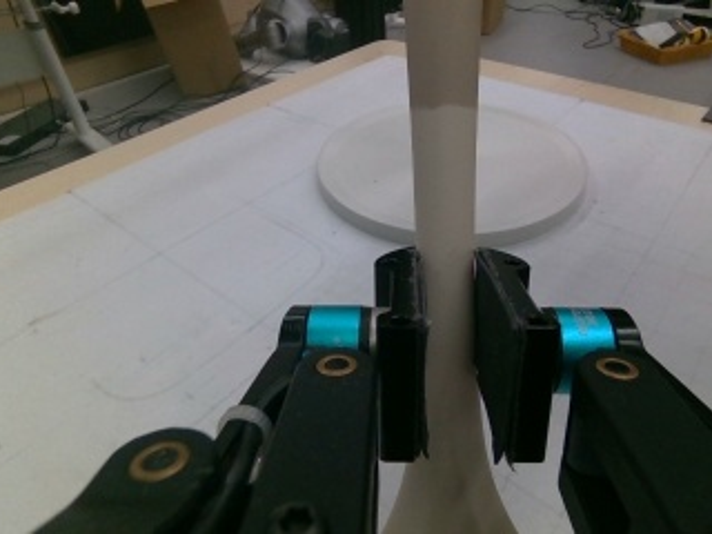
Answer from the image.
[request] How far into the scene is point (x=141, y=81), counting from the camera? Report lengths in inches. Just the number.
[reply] 95.5
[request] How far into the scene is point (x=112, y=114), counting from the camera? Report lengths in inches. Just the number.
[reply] 86.9
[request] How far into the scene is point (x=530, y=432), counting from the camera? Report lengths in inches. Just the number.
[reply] 2.9
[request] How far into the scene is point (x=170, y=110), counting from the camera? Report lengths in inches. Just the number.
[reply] 87.3
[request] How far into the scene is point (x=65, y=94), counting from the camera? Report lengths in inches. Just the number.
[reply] 71.3
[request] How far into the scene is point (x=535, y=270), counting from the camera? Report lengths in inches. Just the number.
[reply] 11.4
